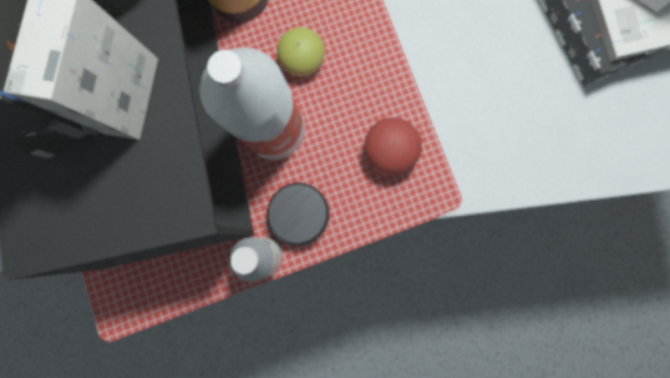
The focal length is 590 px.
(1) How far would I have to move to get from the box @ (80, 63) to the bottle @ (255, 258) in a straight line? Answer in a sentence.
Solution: It's about 306 millimetres.
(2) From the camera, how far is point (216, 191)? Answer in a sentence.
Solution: The depth is 843 millimetres.
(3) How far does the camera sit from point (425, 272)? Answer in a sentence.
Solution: It's 1653 millimetres away.
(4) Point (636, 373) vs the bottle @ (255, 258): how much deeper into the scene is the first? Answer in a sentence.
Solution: My estimate is 896 millimetres.
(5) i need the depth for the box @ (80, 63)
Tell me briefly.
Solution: About 490 millimetres.
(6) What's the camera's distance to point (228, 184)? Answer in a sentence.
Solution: That's 843 millimetres.
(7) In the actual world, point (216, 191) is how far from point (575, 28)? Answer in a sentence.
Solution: My estimate is 546 millimetres.
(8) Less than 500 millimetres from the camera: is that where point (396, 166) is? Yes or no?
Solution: No
